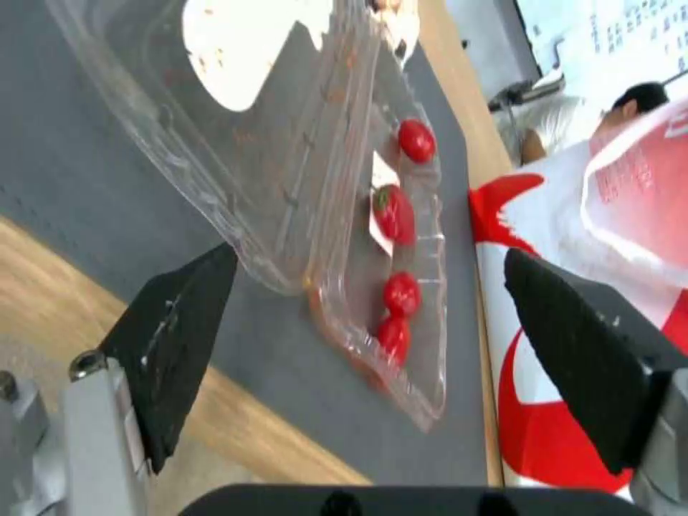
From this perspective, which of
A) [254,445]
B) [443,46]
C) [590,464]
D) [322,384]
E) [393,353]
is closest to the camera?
[254,445]

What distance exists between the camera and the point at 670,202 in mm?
249

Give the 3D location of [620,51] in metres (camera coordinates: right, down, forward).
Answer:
(2.209, -1.244, 2.757)

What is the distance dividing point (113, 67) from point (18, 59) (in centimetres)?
2.6

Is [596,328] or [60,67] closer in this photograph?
[596,328]

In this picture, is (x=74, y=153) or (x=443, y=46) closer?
(x=74, y=153)

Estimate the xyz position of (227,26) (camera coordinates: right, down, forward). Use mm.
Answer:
(-56, -85, 170)

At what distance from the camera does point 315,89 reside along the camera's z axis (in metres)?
0.215

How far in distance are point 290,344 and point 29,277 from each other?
90 millimetres

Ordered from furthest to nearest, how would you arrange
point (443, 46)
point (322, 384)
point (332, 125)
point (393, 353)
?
point (443, 46), point (332, 125), point (393, 353), point (322, 384)

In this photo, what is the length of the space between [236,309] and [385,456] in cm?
10.5

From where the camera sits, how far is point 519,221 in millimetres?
356

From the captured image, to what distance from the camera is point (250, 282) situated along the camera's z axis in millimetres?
145

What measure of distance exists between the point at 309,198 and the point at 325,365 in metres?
0.066

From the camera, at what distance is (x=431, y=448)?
0.227 m

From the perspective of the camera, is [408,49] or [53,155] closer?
[53,155]

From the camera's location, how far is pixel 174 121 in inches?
5.32

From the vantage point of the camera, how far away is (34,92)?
10.2cm

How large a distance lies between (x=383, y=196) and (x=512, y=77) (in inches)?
149.01

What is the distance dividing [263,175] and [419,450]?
154mm

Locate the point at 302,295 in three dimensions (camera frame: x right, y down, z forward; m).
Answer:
(-0.019, 0.012, 0.167)

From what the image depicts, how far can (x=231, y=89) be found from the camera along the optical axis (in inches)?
6.39

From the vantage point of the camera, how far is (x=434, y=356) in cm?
20.2
